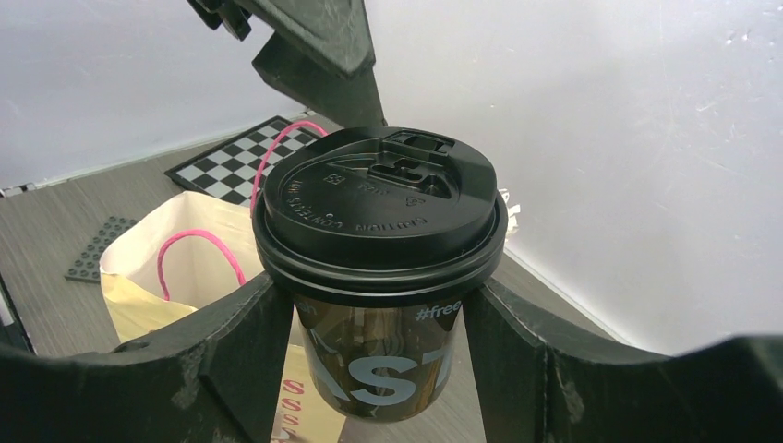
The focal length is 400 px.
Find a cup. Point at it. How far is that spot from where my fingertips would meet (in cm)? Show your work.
Where the fingertips would meet: pixel (378, 275), depth ~ 14.9 cm
Cup: pixel (381, 219), depth ~ 11.1 cm
Forward = object depth - fingertip depth = 11.1 - 14.9 = -3.8 cm
Right of the fingertips ~ 0.2 cm
Down from the fingertips ~ -2.0 cm
Distance = sqrt(forward**2 + right**2 + down**2) = sqrt((-3.8)**2 + 0.2**2 + (-2.0)**2) = 4.3 cm
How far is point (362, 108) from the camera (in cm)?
19.4
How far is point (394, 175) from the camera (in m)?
0.133
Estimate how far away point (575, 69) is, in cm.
61.7
